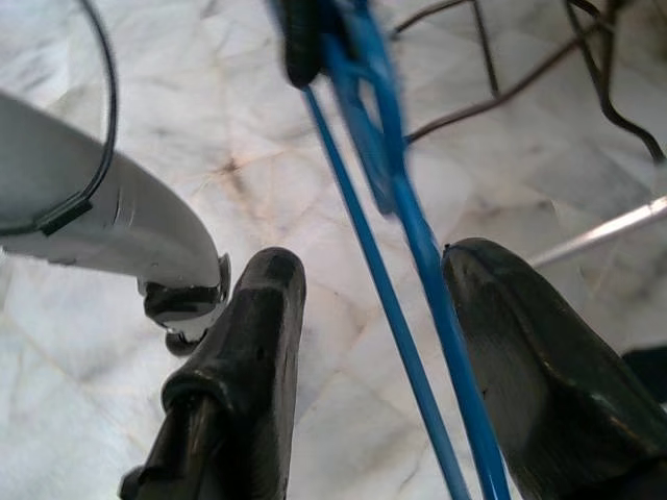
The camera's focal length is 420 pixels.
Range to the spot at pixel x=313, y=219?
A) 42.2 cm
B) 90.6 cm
B)
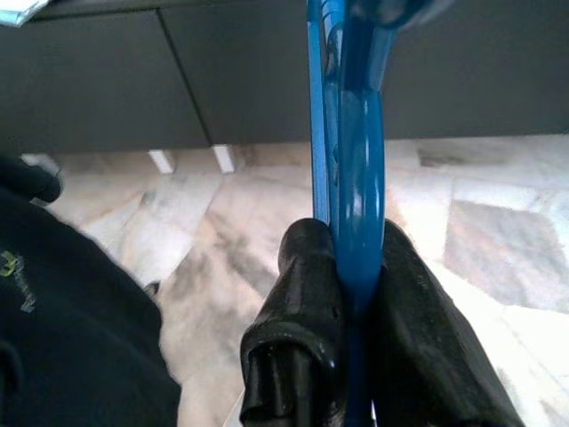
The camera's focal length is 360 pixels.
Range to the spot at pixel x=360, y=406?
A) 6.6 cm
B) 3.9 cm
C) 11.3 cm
A)
